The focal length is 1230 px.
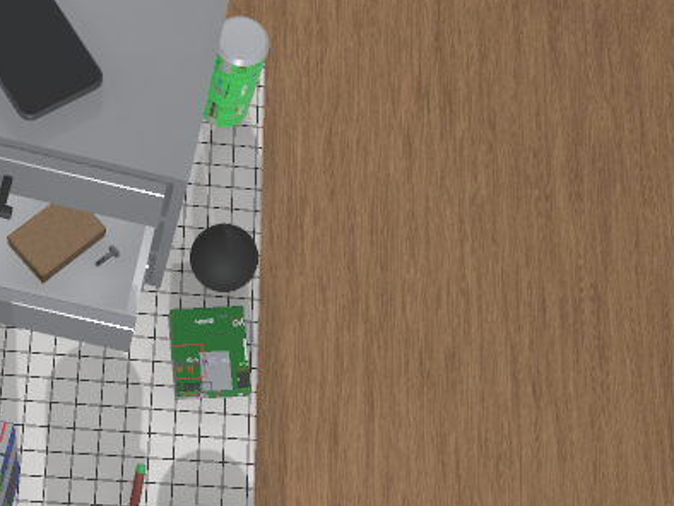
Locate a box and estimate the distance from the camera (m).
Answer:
(209, 353), 1.160 m

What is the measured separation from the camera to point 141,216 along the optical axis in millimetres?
1019

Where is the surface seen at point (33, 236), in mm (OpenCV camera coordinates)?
(-267, -15, 1071)

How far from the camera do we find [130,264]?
1.104 metres

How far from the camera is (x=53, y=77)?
969 millimetres

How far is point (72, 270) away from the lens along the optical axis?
108.9 cm

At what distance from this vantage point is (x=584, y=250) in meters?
2.279

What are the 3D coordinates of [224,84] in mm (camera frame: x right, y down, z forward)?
(-108, -162, 1195)

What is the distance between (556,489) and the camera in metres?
2.104

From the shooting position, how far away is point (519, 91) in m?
2.369

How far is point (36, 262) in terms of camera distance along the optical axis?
1.063 metres
